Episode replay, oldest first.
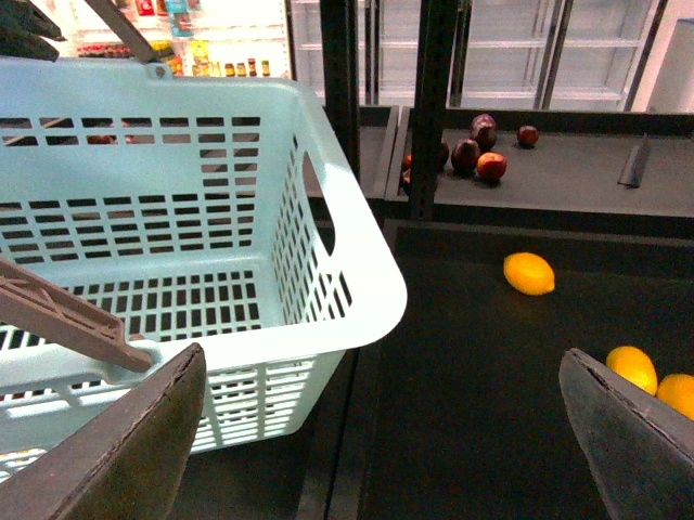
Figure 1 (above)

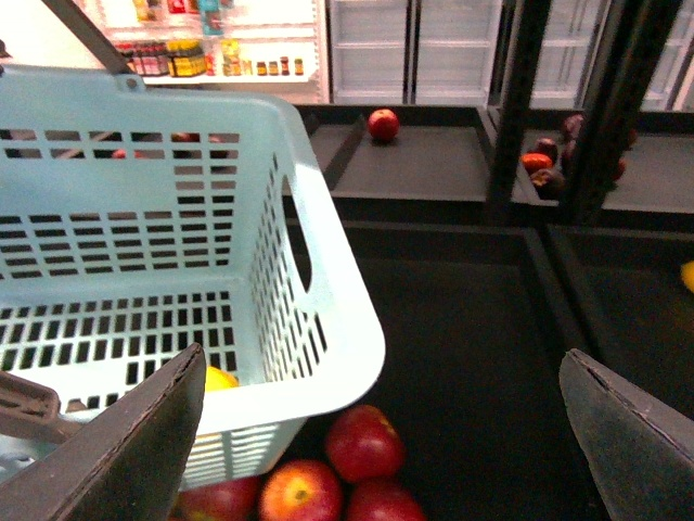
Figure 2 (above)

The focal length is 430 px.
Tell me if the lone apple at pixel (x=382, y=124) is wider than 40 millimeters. Yes.
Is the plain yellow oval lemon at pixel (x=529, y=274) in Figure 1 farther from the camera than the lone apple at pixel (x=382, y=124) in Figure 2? No.
